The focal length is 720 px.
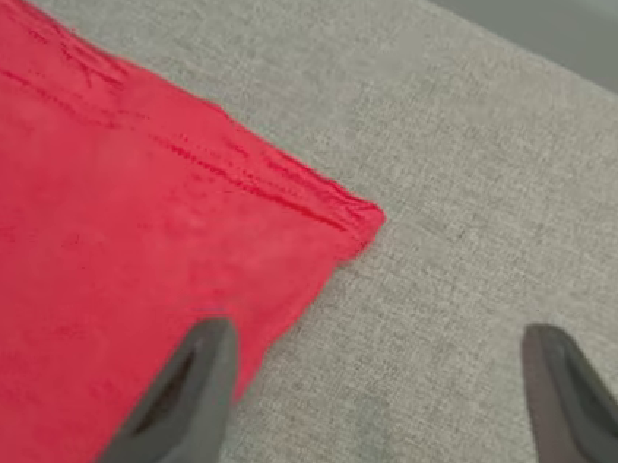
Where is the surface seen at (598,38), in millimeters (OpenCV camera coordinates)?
(189, -126, 464)

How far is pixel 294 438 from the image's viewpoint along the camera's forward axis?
0.213 m

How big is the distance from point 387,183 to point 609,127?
0.302 ft

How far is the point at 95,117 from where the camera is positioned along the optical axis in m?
0.236

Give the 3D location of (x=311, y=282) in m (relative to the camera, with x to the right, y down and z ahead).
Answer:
(0.001, 0.017, 0.228)

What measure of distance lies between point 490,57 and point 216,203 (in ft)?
0.389

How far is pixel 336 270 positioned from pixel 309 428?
0.166 feet

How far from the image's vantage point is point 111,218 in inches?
8.89

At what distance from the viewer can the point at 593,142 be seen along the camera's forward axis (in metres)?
0.262

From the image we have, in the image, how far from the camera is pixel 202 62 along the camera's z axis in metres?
0.249

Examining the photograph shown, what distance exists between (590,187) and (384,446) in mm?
120

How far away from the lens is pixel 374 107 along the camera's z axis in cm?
25.3

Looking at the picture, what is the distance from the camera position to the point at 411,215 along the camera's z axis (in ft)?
0.790

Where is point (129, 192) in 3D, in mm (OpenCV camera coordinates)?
(-56, -12, 229)

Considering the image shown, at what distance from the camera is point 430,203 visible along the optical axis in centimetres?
24.3

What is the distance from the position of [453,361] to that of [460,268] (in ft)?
0.104

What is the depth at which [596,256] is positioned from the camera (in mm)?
245
